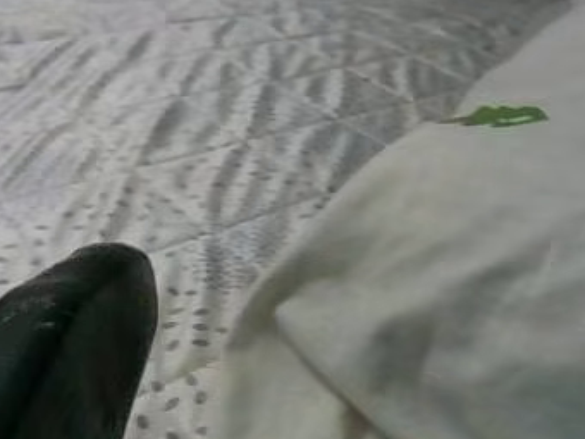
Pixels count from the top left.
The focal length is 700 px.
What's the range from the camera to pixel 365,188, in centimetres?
31.6
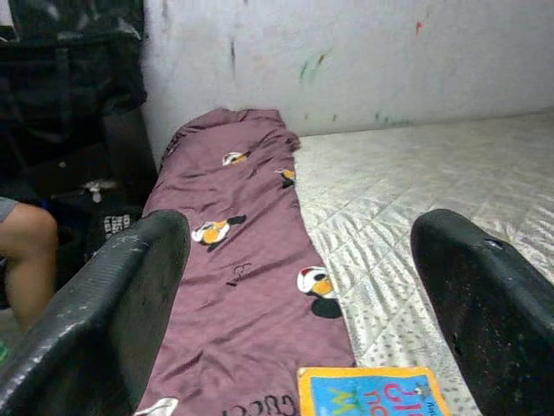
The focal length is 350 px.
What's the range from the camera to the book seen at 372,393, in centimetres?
43.1
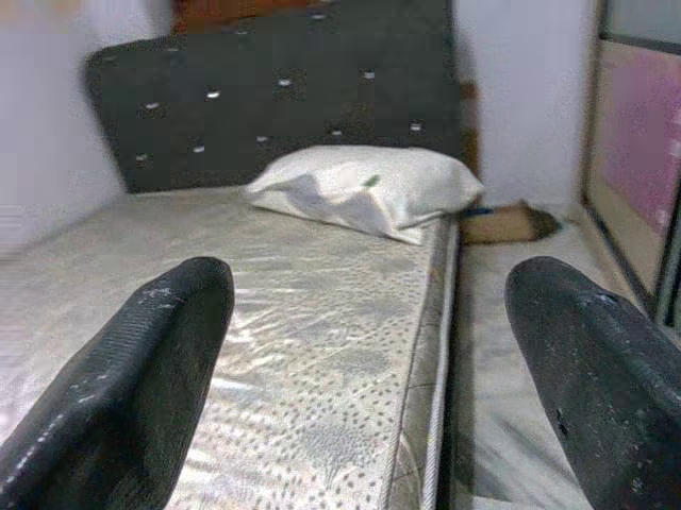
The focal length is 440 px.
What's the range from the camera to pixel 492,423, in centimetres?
98.6
